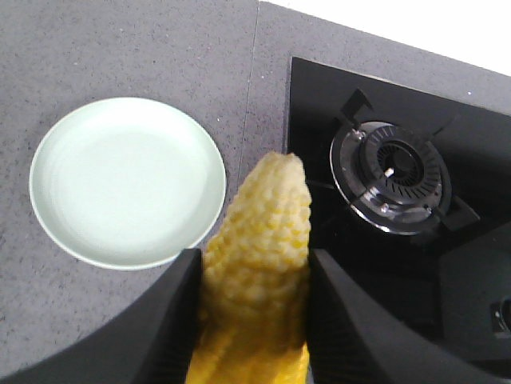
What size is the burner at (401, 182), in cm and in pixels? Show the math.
Physical span ≈ 17.1 cm
Edge pixels: (333, 140), (445, 210)
Span in pixels = √((445 - 333)² + (210 - 140)²) = 132 px
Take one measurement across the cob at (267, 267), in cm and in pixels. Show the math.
Physical span ≈ 2.8 cm
Edge pixels: (203, 267), (307, 268)
Span in pixels = √((307 - 203)² + (268 - 267)²) = 104 px
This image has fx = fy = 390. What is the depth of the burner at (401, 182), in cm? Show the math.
Depth = focal length · physical span / span in pixels = 390 · 17.1 / 132 = 50.5 cm
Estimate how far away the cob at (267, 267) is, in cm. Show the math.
Depth = focal length · physical span / span in pixels = 390 · 2.8 / 104 = 10.5 cm
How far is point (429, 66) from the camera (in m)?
0.68
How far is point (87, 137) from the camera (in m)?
0.44
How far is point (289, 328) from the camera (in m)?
0.10
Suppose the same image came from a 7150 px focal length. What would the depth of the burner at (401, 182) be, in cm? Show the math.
Depth = focal length · physical span / span in pixels = 7150 · 17.1 / 132 = 926.3 cm
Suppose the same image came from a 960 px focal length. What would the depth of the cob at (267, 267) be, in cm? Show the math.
Depth = focal length · physical span / span in pixels = 960 · 2.8 / 104 = 25.8 cm
